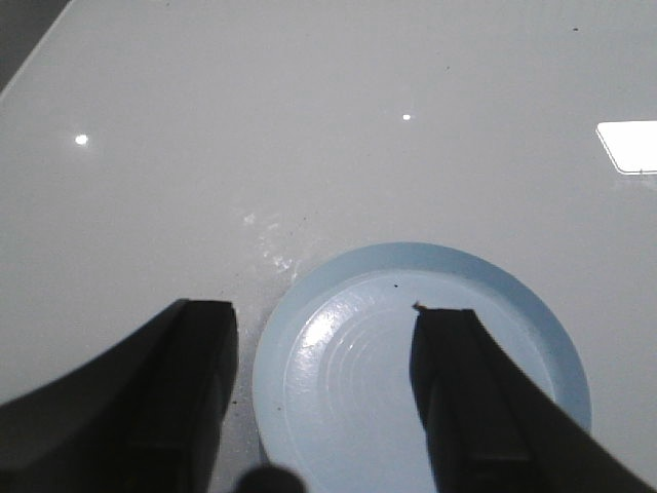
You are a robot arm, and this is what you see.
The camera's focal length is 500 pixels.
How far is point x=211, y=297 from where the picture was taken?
Estimated at 34.7cm.
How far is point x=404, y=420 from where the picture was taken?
Estimated at 28.6cm.
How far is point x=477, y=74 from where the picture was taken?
Estimated at 51.7cm.
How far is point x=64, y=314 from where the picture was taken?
Estimated at 34.1cm.
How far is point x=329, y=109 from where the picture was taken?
Estimated at 48.7cm.
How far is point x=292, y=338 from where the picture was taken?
Estimated at 32.3cm.
